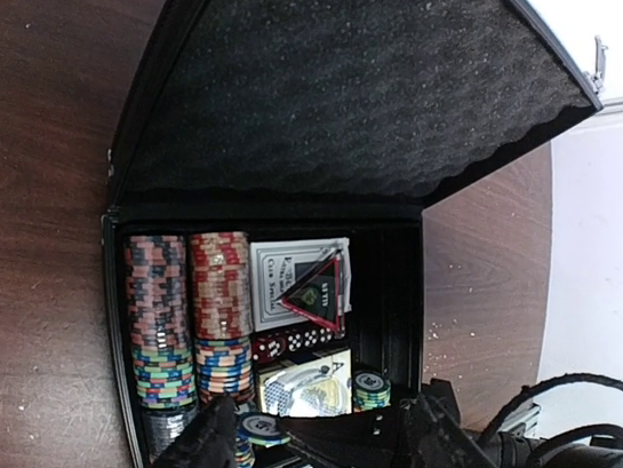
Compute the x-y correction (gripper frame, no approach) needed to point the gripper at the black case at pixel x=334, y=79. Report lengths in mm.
right: 4, then up: 74
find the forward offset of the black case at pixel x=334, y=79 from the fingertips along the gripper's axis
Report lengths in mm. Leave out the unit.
112
